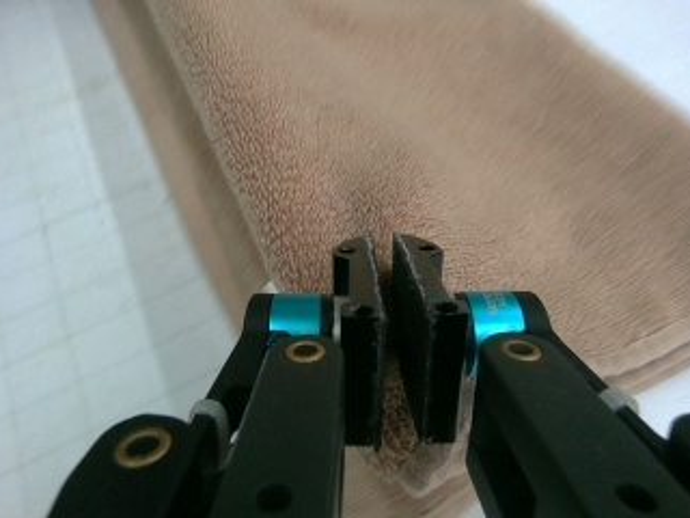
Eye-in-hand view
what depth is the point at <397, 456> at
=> About 96 mm.
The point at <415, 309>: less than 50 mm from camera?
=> No.
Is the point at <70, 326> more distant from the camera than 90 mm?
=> Yes.
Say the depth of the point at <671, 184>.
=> About 176 mm.
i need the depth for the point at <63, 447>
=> About 156 mm.
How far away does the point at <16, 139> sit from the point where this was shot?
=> About 229 mm.
